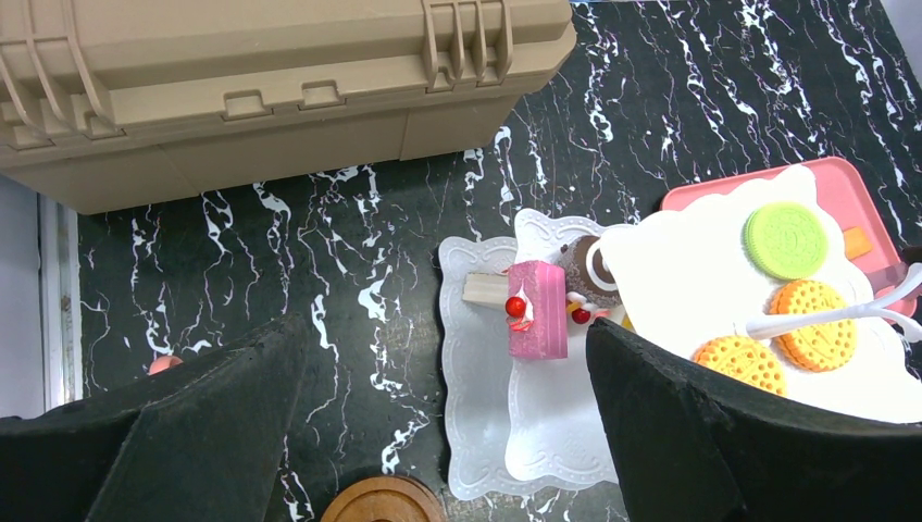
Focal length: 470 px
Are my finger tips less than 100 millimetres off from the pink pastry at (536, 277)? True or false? false
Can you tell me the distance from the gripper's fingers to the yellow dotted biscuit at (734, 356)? 162 millimetres
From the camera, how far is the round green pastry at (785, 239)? 251 millimetres
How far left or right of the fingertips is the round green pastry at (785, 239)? 182 millimetres right
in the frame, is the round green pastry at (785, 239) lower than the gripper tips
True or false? false
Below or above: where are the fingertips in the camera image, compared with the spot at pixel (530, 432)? above
